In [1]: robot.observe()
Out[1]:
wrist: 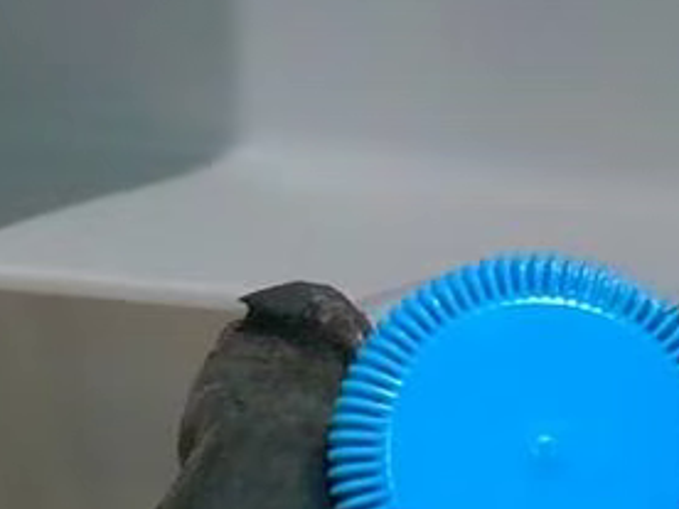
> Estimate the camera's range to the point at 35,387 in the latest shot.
39.4 centimetres.
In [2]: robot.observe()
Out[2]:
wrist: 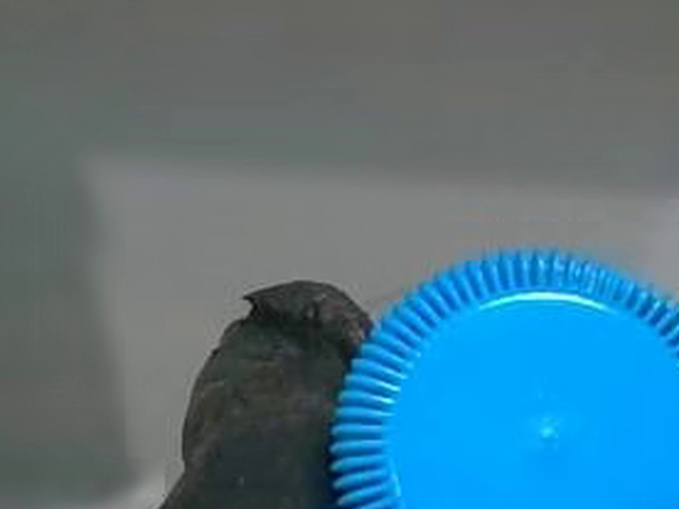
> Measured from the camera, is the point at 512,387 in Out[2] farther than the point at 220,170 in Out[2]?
No.
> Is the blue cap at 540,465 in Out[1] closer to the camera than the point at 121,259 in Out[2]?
Yes.
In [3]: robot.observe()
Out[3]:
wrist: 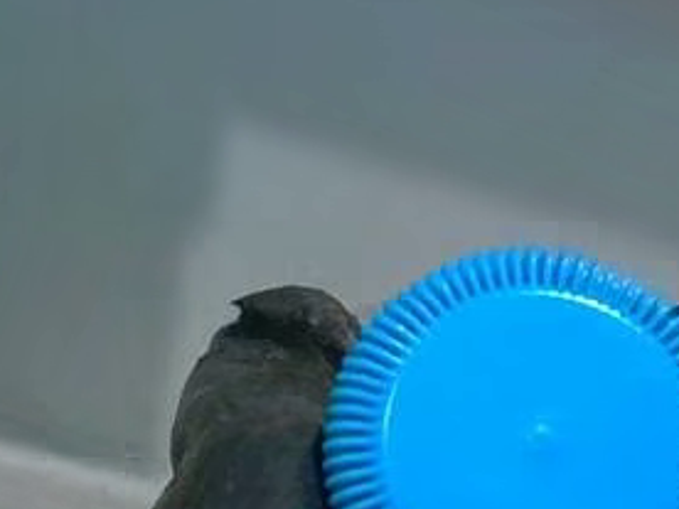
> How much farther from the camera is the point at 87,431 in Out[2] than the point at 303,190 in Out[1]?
8.0 centimetres.
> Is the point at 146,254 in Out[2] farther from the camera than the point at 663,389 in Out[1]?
Yes.
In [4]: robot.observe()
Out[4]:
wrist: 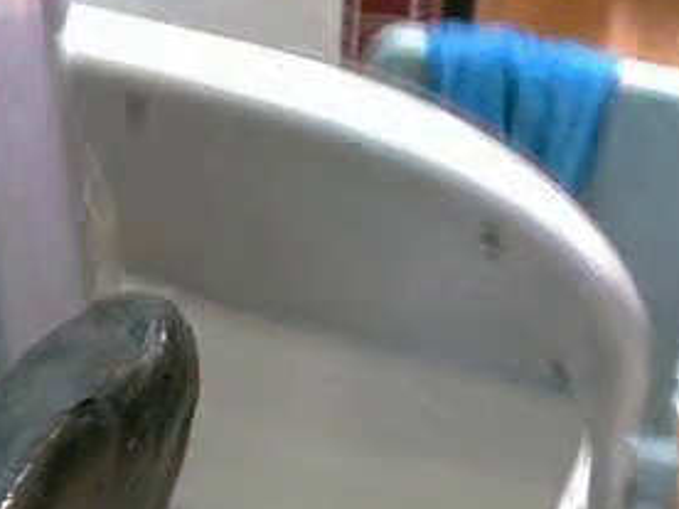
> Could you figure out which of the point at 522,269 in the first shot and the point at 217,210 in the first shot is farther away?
The point at 217,210 in the first shot.
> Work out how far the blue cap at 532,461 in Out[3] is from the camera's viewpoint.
7.0 centimetres.
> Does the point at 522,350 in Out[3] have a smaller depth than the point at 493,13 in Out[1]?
Yes.
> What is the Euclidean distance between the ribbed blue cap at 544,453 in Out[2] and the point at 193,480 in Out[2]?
2.5 centimetres.
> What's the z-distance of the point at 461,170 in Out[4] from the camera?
39.3 centimetres.
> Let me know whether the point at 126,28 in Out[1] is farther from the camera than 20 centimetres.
Yes.
